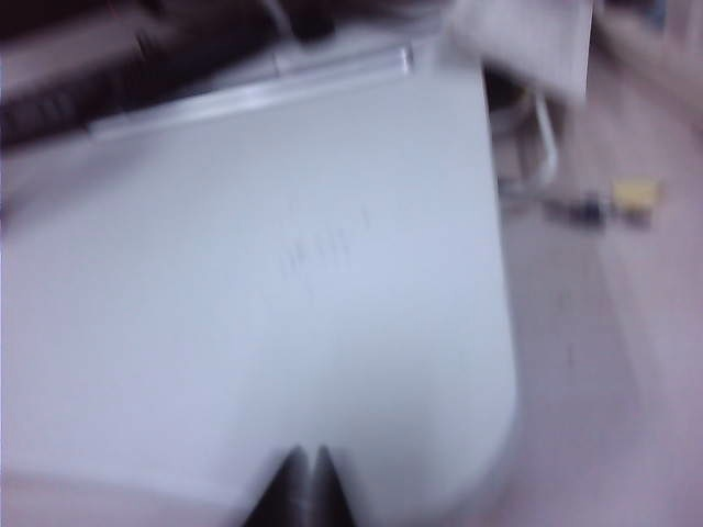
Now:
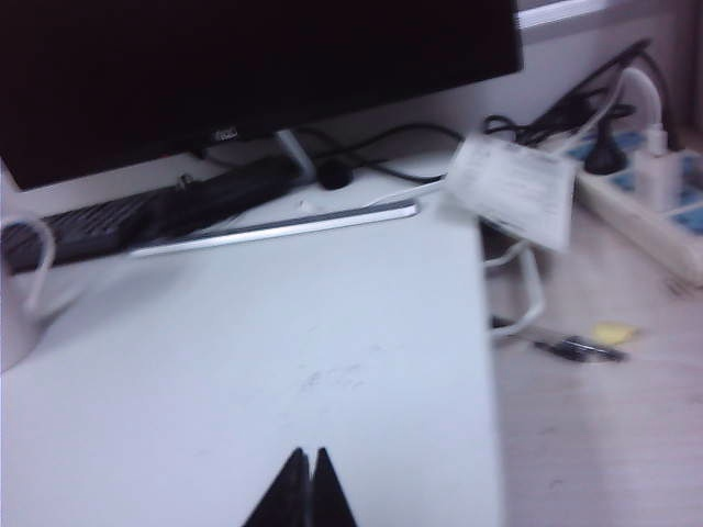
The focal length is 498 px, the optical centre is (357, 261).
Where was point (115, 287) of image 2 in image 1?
[78, 167]
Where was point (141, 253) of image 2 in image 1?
[100, 128]
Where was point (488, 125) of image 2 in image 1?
out of view
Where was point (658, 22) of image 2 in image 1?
out of view
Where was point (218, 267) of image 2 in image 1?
[189, 139]
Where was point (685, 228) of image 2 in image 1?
out of view
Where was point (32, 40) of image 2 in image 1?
out of view
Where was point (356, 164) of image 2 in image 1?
[338, 9]
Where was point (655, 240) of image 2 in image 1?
[685, 83]
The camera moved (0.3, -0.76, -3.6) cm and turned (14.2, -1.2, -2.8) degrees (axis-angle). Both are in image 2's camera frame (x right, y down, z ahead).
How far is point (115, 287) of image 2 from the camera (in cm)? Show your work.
Same point in image 1: (78, 167)
Lens distortion: small
Without the rotation = (78, 167) rotated by (-14.2, 1.2, 2.8) degrees = (98, 279)
Shift in x = 98 - 115 = -17 px
Pixels from centre = 98 - 357 = -259 px
Depth = (focal length * move right - pixels from centre * move ahead) / shift = (498 * 0.3 - (-259) * (-3.6)) / (-17) = (149.4 - 932.4) / (-17) = -783 / (-17) = 46.1 cm
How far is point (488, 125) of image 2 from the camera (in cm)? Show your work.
Same point in image 1: out of view, so can't triangulate
Depth by eye: about 62.4 cm
